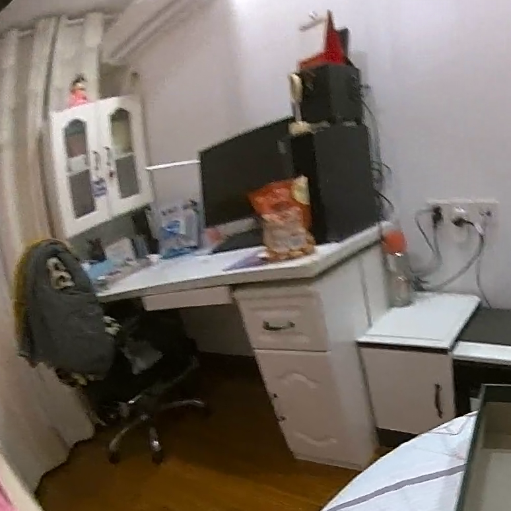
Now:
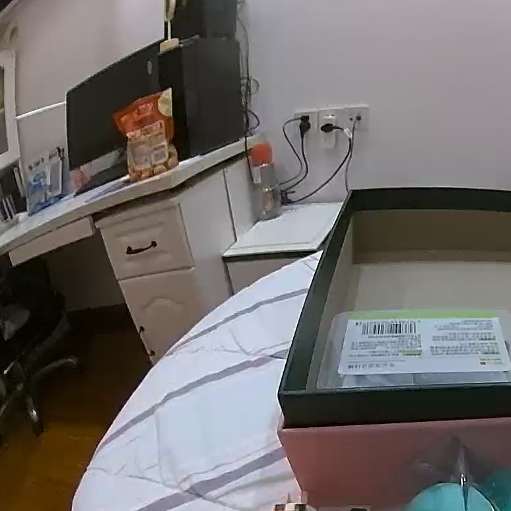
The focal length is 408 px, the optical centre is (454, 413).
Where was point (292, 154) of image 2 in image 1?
[425, 244]
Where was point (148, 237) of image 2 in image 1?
[285, 317]
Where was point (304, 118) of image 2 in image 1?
[436, 209]
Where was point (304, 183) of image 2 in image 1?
[437, 273]
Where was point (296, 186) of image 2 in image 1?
[429, 275]
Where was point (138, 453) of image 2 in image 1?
out of view
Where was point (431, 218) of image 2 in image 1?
out of view
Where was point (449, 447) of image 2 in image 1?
out of view
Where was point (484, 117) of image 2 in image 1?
out of view
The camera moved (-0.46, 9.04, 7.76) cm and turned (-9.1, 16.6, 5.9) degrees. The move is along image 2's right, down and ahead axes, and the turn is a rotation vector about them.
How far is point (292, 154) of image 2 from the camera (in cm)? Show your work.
Match in image 1: (425, 244)
Lens distortion: too large to triangulate
Depth by eye ≈ 107.3 cm
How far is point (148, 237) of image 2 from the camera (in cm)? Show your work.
Match in image 1: (285, 317)
Lens distortion: too large to triangulate
Depth by eye ≈ 73.3 cm
